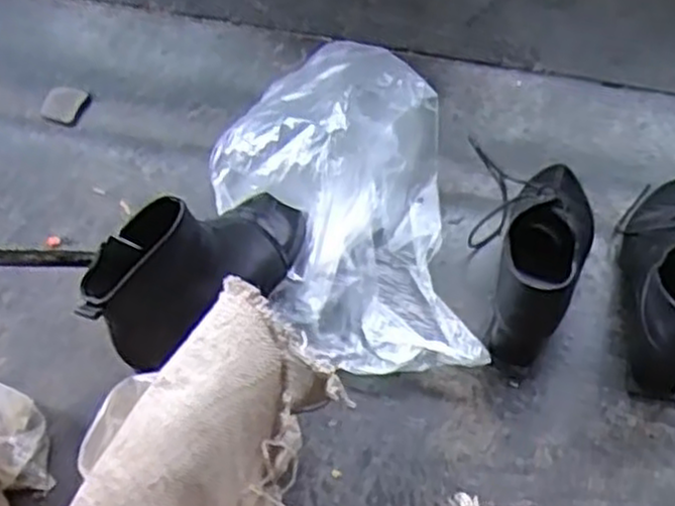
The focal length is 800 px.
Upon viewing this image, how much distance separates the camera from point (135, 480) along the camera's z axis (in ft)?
0.81

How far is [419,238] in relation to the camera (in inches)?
28.93

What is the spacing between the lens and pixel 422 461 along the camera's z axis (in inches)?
26.13

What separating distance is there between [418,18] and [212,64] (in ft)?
0.76

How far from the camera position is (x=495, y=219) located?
0.76m

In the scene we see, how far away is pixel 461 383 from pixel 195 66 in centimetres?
44.0

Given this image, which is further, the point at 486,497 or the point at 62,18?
the point at 62,18

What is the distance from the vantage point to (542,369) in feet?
2.29

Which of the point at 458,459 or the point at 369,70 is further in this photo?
the point at 369,70

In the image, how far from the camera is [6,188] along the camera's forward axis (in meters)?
0.81

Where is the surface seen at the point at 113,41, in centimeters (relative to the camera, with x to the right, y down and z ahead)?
(-24.5, -23.1, 87.6)

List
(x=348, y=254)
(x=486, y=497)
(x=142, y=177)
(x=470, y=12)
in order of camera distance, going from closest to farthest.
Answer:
(x=486, y=497)
(x=348, y=254)
(x=142, y=177)
(x=470, y=12)

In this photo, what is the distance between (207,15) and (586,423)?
0.58m

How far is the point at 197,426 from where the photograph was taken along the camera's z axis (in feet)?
0.86

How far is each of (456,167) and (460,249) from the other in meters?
0.10

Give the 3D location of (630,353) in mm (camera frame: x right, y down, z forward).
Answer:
(259, 89, 699)

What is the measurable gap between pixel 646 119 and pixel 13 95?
0.67 meters

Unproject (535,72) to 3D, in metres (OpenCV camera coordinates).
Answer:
(0.208, -0.190, 0.831)

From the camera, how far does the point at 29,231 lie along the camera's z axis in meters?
0.79

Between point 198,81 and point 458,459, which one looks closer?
point 458,459

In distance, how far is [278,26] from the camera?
0.88m

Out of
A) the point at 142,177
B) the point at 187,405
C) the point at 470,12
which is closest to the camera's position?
the point at 187,405

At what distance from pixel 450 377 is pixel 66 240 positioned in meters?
0.39
